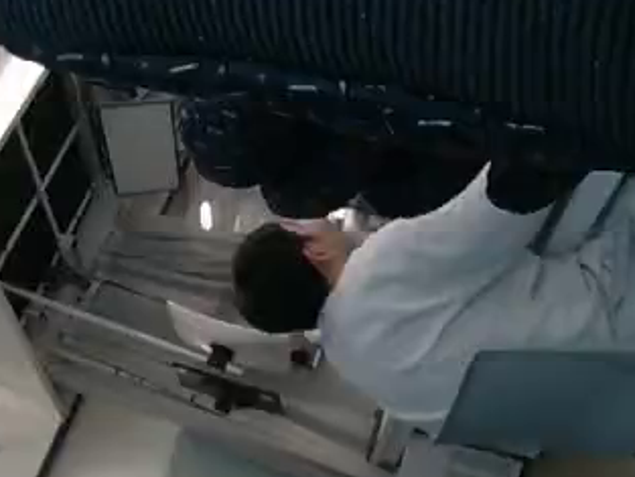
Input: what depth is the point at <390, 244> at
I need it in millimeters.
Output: 1112 millimeters
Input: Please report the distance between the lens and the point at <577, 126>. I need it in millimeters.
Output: 84 millimeters
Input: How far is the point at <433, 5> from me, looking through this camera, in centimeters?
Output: 8.4 centimeters
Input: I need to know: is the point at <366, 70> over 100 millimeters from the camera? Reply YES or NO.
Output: NO
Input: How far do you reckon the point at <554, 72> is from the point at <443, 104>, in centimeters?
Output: 1.2 centimeters
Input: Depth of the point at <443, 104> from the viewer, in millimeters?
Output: 87 millimeters
